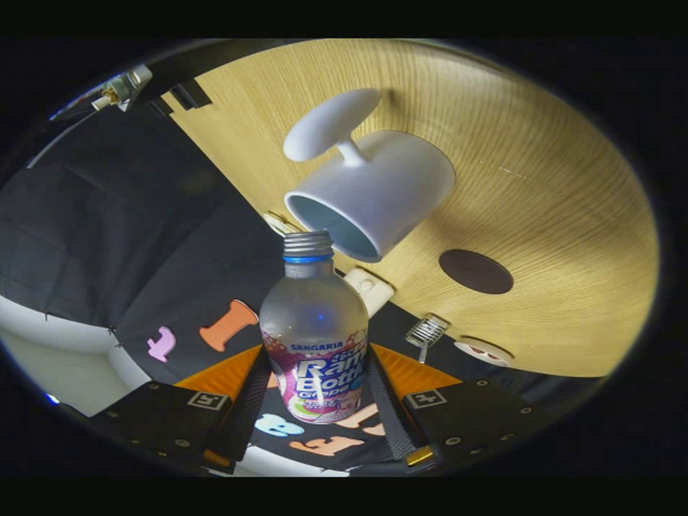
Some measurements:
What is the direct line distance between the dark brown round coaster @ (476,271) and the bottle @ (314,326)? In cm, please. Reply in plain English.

I'd say 17.7 centimetres.

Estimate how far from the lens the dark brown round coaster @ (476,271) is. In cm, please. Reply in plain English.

Roughly 20.3 centimetres.

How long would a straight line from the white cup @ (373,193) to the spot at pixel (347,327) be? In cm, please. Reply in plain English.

Around 7.2 centimetres, point to point.

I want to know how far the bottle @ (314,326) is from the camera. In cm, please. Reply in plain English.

Estimated at 10.2 centimetres.

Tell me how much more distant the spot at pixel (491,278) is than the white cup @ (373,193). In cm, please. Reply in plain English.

My estimate is 8.6 centimetres.

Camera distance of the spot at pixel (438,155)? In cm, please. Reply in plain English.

About 11.5 centimetres from the camera.

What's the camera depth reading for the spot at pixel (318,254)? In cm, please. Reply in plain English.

Maybe 11.0 centimetres.

